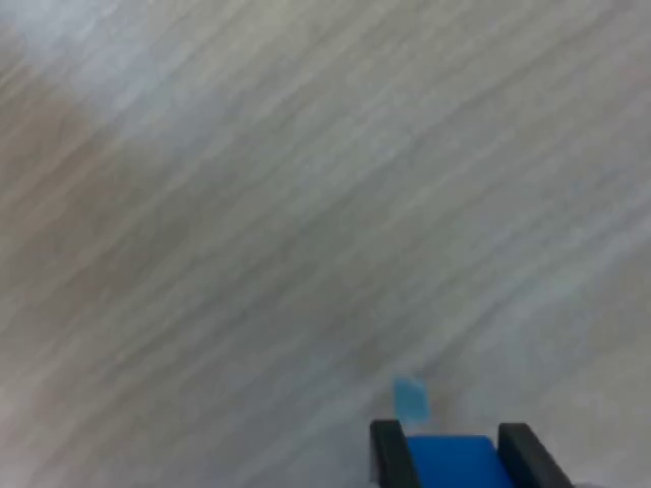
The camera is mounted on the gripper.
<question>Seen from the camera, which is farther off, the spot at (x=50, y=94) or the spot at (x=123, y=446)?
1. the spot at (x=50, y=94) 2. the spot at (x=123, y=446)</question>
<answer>2. the spot at (x=123, y=446)</answer>
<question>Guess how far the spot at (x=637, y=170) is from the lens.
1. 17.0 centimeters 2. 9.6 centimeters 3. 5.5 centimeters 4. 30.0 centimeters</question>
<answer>1. 17.0 centimeters</answer>
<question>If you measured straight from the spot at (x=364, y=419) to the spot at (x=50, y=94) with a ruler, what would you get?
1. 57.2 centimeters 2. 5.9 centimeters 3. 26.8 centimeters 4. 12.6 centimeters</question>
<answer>4. 12.6 centimeters</answer>
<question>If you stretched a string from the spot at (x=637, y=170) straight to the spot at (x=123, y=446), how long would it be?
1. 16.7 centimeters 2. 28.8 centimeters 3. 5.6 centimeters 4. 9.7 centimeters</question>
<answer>1. 16.7 centimeters</answer>
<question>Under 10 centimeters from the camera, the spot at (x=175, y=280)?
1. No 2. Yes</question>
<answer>1. No</answer>
